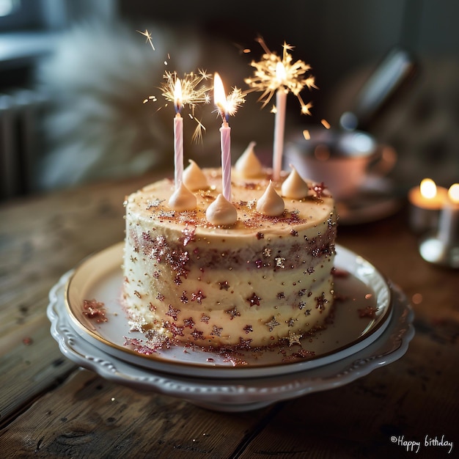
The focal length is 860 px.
1. Guess the length of the stacked plate at 224,372. Give it in meters. No need to be exact. Tell me briefly.
0.25 meters.
2. How much distance separates the camera from the birthday cake at 229,259? Give it in meters. No need to be exact. Tell me briefly.
The birthday cake at 229,259 sits about 0.62 meters away.
3. How far is the lit tea light candle at 426,205 from me, looking through this camera? Give it in meters. No need to be exact. Tell me briefly.
0.94 meters.
4. Confirm or deny: the sparkler at 280,85 is wider than 0.09 meters.
no
5. The lit tea light candle at 426,205: how wide? Give it in meters. No need to be exact. Tell me briefly.
Best guess: 0.04 meters.
6. Let's figure out how wide the birthday cake at 229,259 is. Give it in meters. No need to be exact. Tell me briefly.
The birthday cake at 229,259: about 0.16 meters.
7. In the real world, how long is the sparkler at 280,85? Give it in meters. No need to be exact. Tell me briefly.
About 0.11 meters, I think.
8. So how long's the pink candle at 224,135? Give it in meters. No need to be exact. Tell me briefly.
It's about 0.09 meters long.
